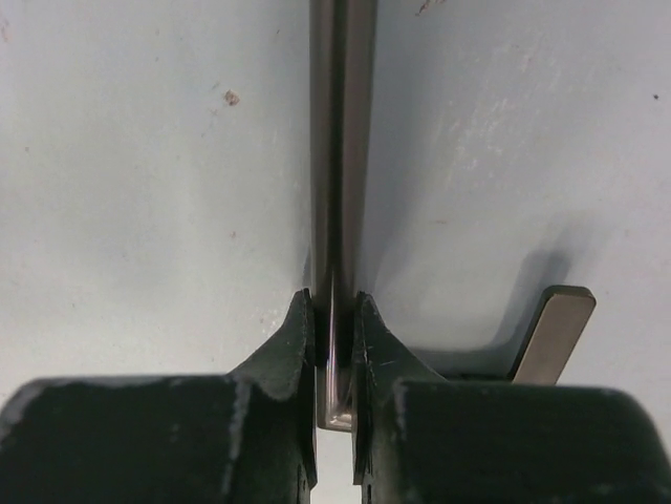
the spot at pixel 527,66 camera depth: 10.8 centimetres
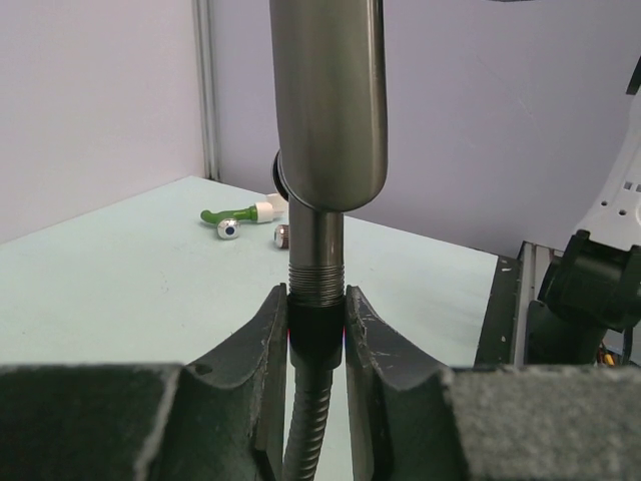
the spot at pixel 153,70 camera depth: 76.0 centimetres
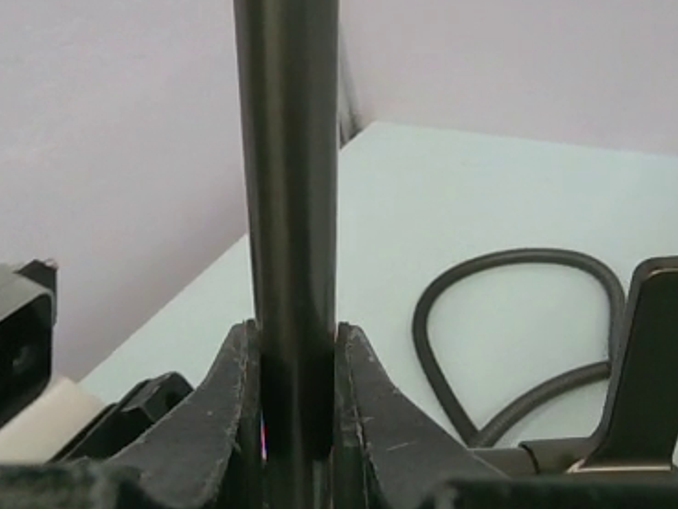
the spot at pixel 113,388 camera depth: 66.9 centimetres
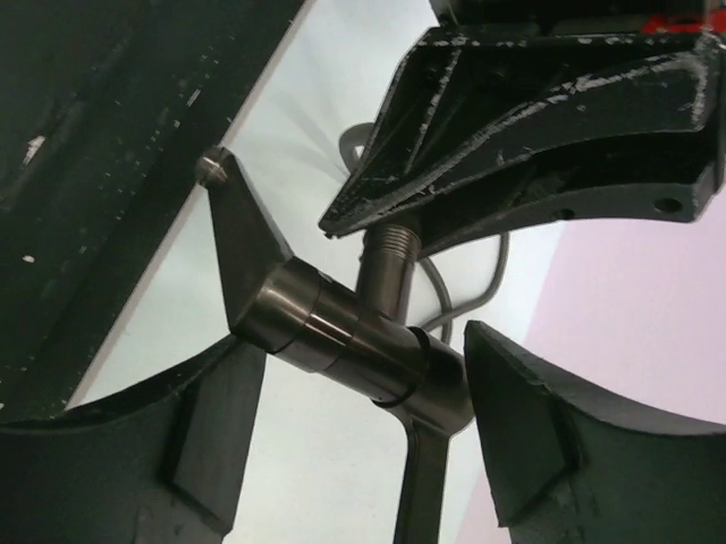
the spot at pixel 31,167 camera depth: 25.3 centimetres
